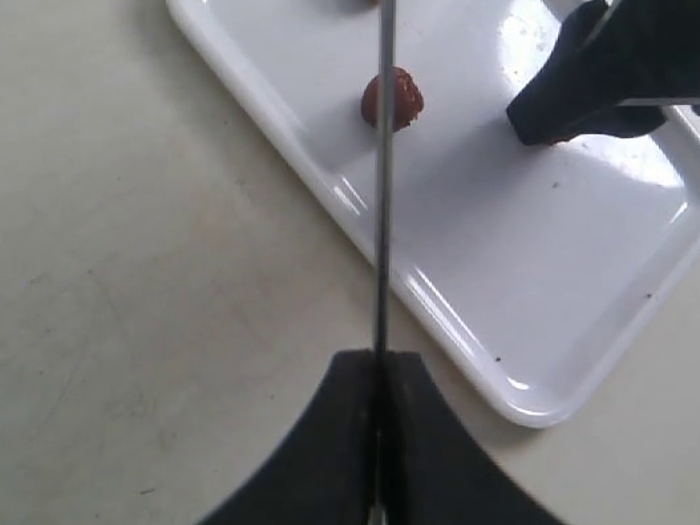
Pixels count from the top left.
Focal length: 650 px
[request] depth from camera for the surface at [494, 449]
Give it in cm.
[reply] Its depth is about 28.2 centimeters.
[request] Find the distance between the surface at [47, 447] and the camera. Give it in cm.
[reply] I'd estimate 23.0 centimeters.
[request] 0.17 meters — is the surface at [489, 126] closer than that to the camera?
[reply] no
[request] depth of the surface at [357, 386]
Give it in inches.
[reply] 4.0 inches from the camera.
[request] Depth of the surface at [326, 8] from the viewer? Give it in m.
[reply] It's 0.297 meters away.
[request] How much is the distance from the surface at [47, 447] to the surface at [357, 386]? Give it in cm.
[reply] The distance is about 17.0 centimeters.
